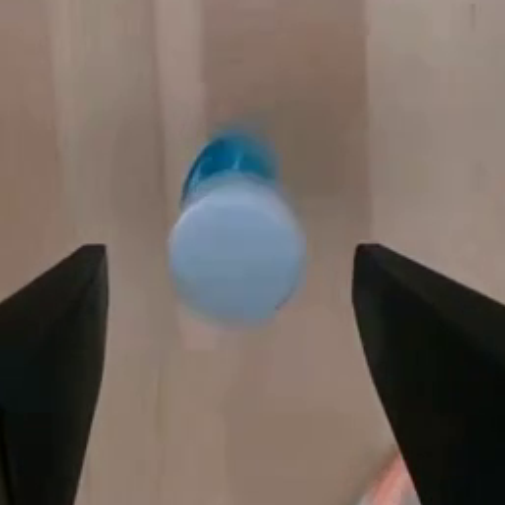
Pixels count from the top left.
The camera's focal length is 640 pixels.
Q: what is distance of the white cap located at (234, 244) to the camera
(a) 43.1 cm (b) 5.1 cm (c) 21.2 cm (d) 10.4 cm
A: d
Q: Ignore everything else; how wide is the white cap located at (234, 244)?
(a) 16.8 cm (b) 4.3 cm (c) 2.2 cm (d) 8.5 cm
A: c
